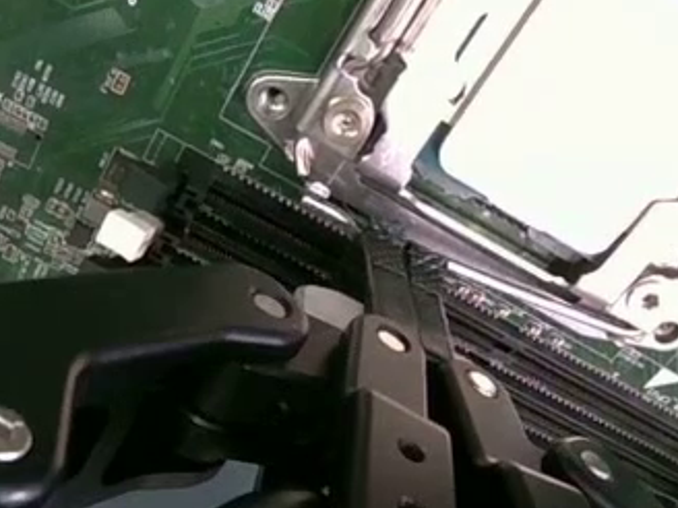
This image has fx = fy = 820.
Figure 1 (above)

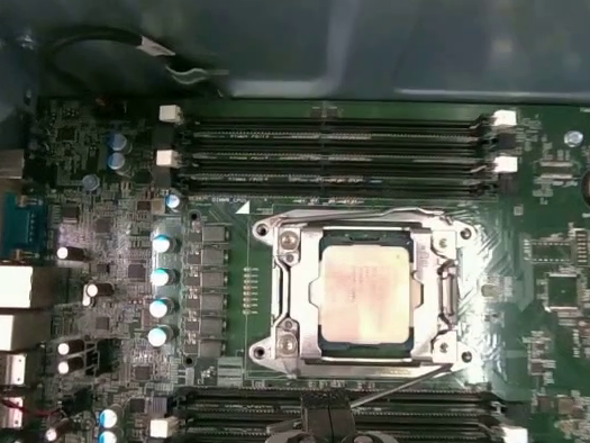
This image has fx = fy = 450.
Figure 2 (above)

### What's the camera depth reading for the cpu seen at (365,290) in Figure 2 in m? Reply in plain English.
The range from the camera to the cpu seen at (365,290) in Figure 2 is 0.20 m.

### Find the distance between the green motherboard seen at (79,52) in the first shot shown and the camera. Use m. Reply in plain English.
From the look of it, the green motherboard seen at (79,52) in the first shot shown is 0.15 m from the camera.

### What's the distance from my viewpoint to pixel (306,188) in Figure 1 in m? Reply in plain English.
The z-distance from the camera to pixel (306,188) in Figure 1 is 0.15 m.

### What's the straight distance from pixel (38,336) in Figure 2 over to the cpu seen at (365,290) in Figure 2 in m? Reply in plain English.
Pixel (38,336) in Figure 2 and the cpu seen at (365,290) in Figure 2 sit about 0.14 m from each other.

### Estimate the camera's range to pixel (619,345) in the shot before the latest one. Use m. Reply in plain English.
The distance from the camera to pixel (619,345) in the shot before the latest one is 0.17 m.

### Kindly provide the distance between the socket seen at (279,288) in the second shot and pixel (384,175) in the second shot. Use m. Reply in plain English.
In the real scene, the socket seen at (279,288) in the second shot and pixel (384,175) in the second shot are separated by 0.07 m, point to point.

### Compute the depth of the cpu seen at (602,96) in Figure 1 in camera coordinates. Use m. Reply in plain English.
Measured from the camera, the cpu seen at (602,96) in Figure 1 is 0.14 m away.

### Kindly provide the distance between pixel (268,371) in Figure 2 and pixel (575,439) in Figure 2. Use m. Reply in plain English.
Measured in 3D, the distance from pixel (268,371) in Figure 2 to pixel (575,439) in Figure 2 is 0.14 m.

